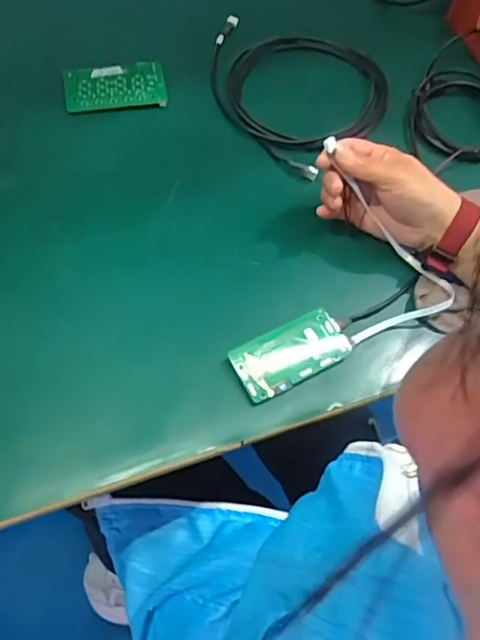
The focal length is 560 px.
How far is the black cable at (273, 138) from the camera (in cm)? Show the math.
Endpoints: (210, 64), (384, 117)
Actual size ≈ 20.3 cm
Apparent size = sqrt((384 - 210)^2 + (117 - 64)^2) = 182 px
Depth = focal length * actual size / apparent size = 560 * 20.3 / 182 = 62.5 cm
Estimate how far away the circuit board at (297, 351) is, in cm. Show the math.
Endpoints: (239, 381), (340, 327)
Actual size ≈ 9.6 cm
Apparent size = sqrt((340 - 239)^2 + (381 - 327)^2) = 115 px
Depth = focal length * actual size / apparent size = 560 * 9.6 / 115 = 46.7 cm
